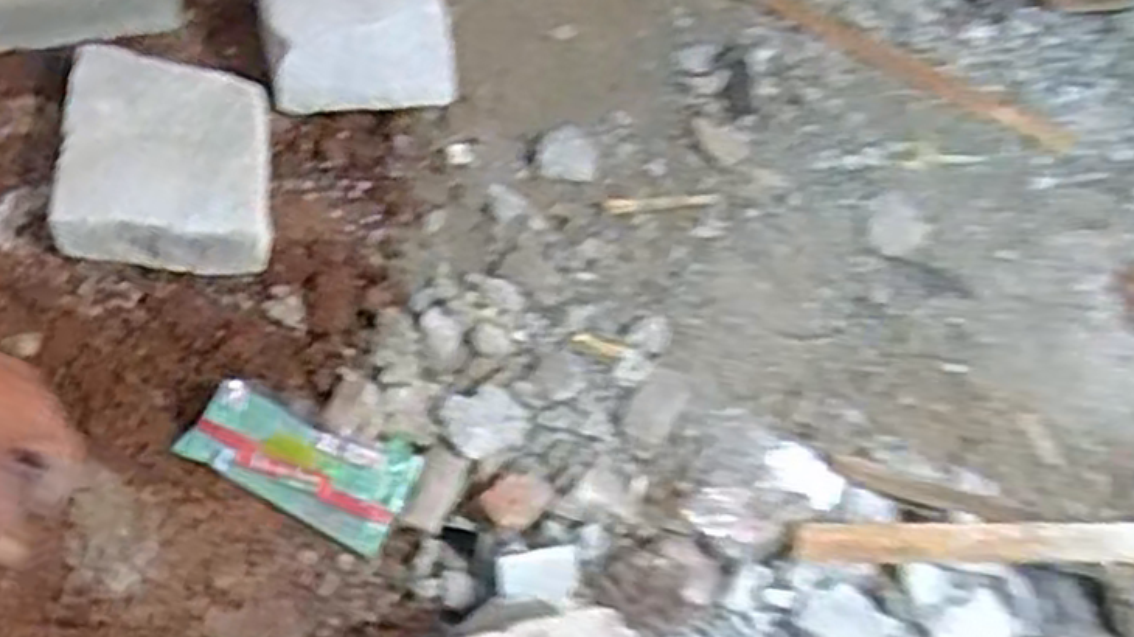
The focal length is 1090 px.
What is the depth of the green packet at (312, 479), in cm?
96.1
